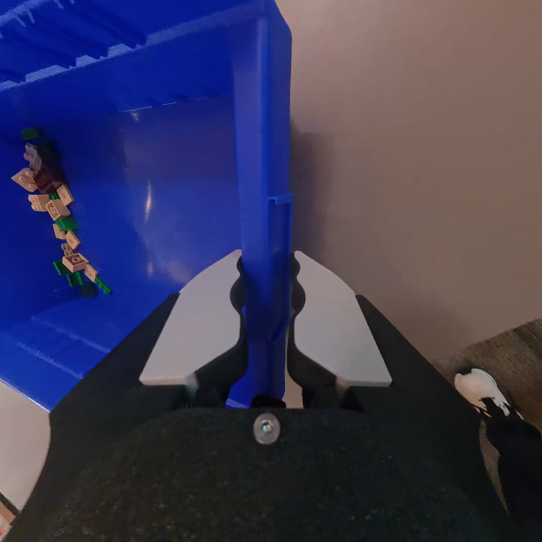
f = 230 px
Between the white shoe at (482, 387) and the spot at (349, 257), the nearer to the camera turns out to be the spot at (349, 257).
The z-distance from the camera to the spot at (322, 353) is seven centimetres.
The blue bin at (261, 163) sits nine centimetres from the camera.
